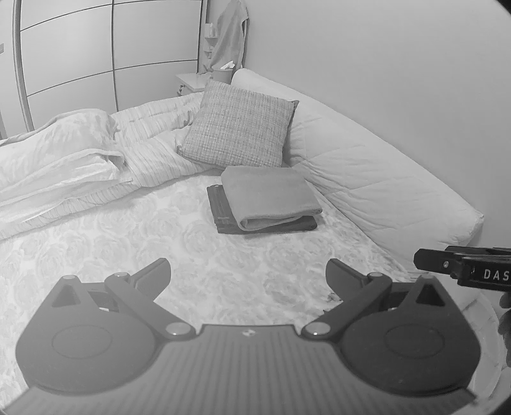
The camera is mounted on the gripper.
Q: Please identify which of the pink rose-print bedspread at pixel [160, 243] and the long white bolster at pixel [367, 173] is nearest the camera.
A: The closer one is the pink rose-print bedspread.
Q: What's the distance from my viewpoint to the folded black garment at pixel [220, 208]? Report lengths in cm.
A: Close to 75.2 centimetres.
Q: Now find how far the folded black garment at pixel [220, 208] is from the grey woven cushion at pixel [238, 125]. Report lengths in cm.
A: I get 32.5 centimetres.
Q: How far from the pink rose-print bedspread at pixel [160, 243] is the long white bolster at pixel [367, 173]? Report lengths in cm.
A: It's about 69.9 centimetres.
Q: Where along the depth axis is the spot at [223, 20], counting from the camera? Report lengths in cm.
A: Looks like 134.4 centimetres.
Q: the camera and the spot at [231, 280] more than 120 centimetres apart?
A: no
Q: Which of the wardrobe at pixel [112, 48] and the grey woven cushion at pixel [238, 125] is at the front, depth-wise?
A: It's the grey woven cushion.
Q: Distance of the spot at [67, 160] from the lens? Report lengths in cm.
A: 54.3 centimetres, roughly.
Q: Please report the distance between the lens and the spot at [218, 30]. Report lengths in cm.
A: The depth is 142.2 centimetres.
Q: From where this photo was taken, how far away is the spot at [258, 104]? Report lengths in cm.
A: 87.9 centimetres from the camera.
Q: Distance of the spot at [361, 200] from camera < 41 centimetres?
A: no
